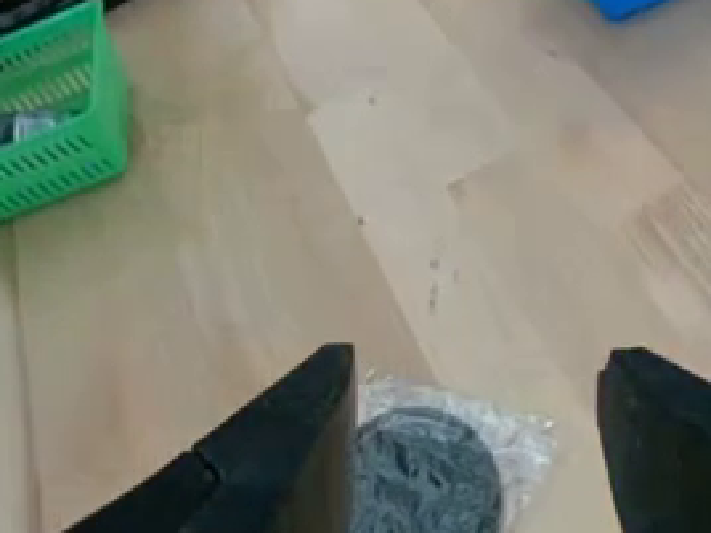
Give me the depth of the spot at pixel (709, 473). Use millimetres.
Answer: 76 millimetres
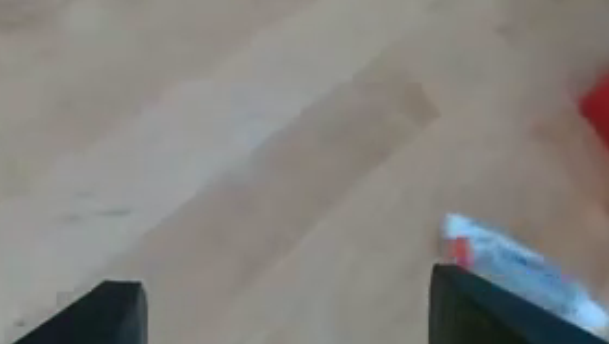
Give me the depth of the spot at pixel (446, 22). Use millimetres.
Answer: 453 millimetres
